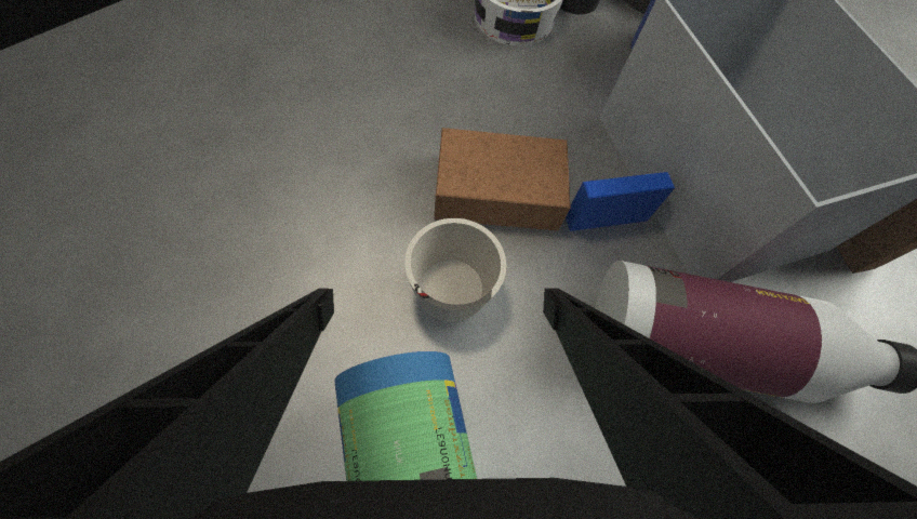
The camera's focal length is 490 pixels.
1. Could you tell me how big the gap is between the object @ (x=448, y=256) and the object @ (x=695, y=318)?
0.07 m
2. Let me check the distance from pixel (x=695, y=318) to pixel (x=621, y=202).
0.10 m
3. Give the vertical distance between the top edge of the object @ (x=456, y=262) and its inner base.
0.04 m
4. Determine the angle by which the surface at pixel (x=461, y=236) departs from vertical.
9°
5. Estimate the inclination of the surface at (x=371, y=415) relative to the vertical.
64°
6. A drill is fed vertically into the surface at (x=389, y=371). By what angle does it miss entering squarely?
3°
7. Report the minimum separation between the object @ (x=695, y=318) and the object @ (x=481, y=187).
0.05 m
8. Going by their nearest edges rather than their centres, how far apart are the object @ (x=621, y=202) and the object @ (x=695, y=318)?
0.04 m
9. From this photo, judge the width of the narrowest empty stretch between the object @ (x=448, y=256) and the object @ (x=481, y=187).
0.02 m
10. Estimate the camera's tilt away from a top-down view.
26°
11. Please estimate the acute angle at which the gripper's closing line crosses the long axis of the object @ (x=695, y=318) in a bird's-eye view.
11°
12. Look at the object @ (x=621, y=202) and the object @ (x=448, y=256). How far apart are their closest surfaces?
0.07 m
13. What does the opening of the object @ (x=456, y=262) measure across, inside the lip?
0.05 m
